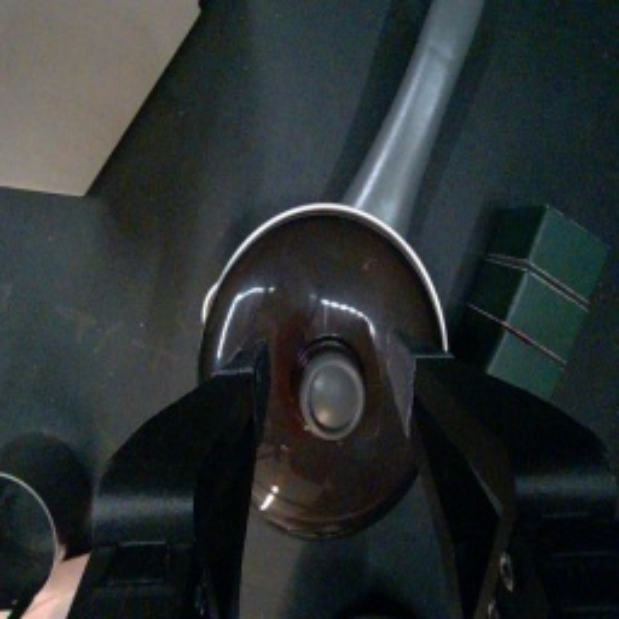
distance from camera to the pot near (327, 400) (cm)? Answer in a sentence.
Along the camera's viewing axis, the pot near (327, 400) is 15.7 cm out.
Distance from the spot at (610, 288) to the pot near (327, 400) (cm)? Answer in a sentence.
The direct distance between the pot near (327, 400) and the spot at (610, 288) works out to 17.8 cm.
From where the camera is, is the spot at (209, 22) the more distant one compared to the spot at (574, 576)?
yes
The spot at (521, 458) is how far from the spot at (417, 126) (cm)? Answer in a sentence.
A straight line from the spot at (417, 126) to the spot at (521, 458) would be 14.5 cm long.
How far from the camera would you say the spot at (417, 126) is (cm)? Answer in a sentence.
As far as I can tell, the spot at (417, 126) is 18.5 cm from the camera.
